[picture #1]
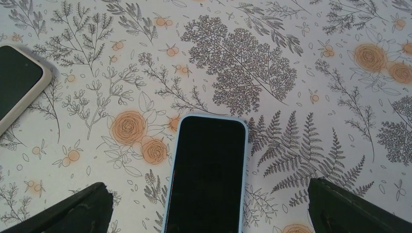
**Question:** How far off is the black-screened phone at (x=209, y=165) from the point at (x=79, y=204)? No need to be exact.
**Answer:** 0.15 meters

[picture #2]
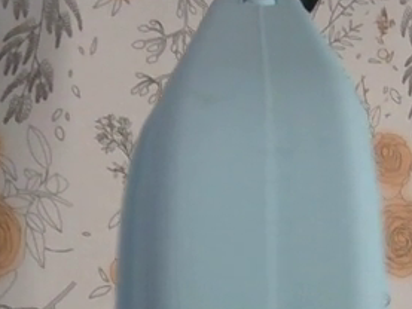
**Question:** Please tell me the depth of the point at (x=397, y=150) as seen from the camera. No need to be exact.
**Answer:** 0.33 meters

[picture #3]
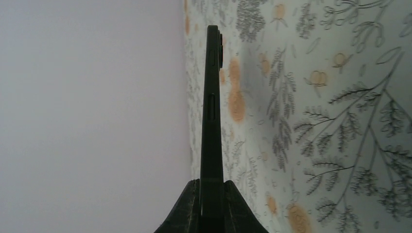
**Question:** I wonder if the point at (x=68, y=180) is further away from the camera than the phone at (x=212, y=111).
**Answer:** Yep

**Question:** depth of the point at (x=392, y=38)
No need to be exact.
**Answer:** 0.10 meters

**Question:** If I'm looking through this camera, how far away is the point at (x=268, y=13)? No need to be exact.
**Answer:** 0.18 meters

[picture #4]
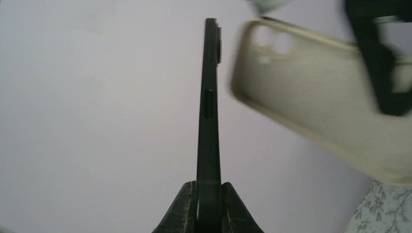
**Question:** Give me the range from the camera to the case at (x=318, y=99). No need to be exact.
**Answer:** 0.18 meters

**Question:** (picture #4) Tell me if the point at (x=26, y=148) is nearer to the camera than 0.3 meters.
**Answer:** Nope

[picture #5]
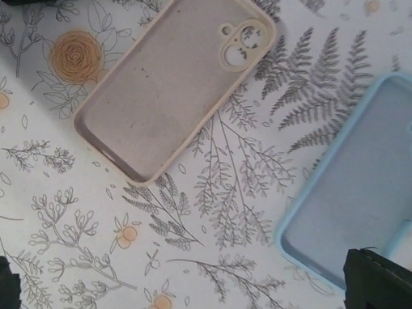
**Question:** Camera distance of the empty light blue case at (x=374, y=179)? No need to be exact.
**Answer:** 0.26 meters

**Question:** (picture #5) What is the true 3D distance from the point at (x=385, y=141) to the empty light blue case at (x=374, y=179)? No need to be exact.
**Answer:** 0.03 meters

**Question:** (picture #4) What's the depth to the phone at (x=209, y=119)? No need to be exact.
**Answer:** 0.10 meters

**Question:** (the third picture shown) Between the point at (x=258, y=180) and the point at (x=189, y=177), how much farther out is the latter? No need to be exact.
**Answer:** 0.34 meters

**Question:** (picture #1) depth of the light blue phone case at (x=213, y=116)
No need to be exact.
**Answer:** 0.23 meters

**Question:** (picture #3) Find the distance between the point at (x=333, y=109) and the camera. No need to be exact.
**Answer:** 0.13 meters

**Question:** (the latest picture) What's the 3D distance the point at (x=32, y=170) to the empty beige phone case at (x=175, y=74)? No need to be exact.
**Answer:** 0.13 meters

